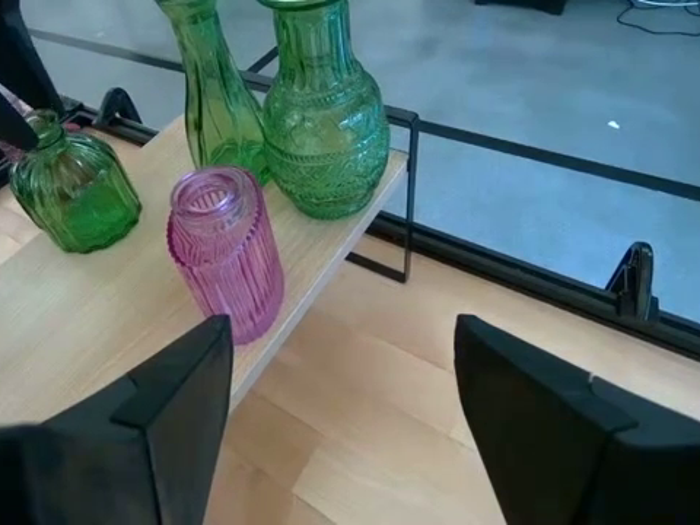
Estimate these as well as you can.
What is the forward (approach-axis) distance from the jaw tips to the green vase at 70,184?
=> 18.5 cm.
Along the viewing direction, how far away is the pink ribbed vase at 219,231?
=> It's about 20.7 cm away.
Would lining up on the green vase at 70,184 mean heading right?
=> No
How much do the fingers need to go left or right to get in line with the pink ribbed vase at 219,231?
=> It's 4.6 cm left.
